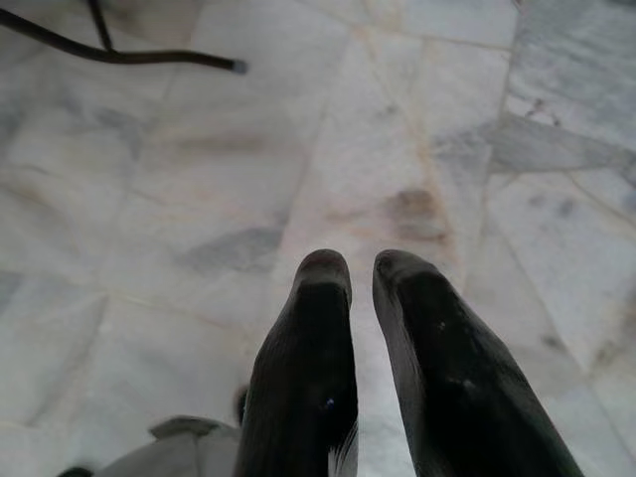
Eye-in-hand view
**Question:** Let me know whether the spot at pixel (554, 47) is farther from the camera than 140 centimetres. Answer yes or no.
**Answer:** no

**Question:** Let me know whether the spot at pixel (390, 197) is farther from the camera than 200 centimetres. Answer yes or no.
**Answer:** no

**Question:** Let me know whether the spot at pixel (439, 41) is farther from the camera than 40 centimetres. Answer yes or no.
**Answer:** yes

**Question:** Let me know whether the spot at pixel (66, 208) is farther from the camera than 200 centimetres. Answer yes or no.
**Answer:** no

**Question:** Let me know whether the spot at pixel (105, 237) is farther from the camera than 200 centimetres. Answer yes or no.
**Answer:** no

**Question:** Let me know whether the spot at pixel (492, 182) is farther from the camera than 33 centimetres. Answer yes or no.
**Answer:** yes

